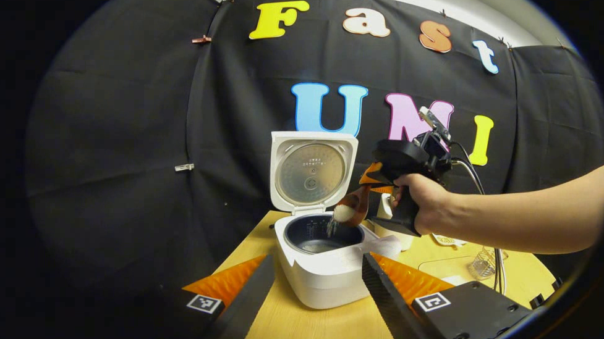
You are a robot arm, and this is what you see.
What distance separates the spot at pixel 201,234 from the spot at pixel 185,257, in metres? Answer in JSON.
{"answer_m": 0.182}
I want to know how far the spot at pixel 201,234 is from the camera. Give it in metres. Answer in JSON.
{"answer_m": 0.916}
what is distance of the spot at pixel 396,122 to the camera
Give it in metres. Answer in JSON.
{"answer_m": 0.770}
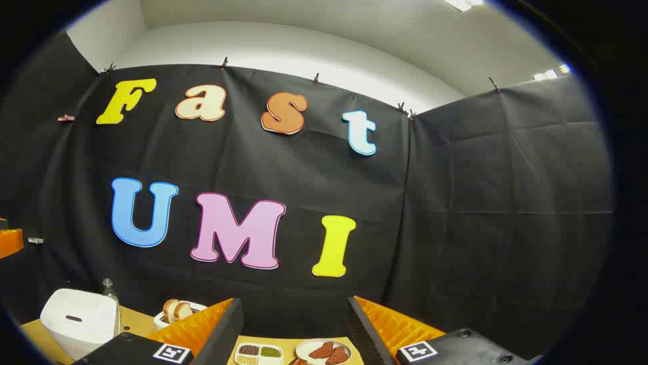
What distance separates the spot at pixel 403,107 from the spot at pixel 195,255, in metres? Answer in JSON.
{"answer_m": 1.753}
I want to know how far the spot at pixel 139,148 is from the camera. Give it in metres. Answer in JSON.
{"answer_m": 0.671}
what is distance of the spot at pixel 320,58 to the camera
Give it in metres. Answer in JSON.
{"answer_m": 1.372}
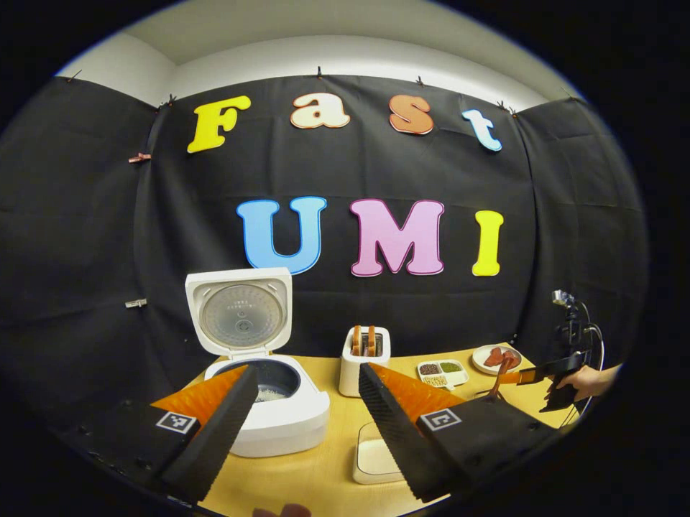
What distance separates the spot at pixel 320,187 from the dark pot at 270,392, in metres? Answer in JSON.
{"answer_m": 0.747}
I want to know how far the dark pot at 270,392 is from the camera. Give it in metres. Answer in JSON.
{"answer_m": 0.482}
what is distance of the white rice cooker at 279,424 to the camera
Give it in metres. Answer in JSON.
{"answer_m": 0.256}
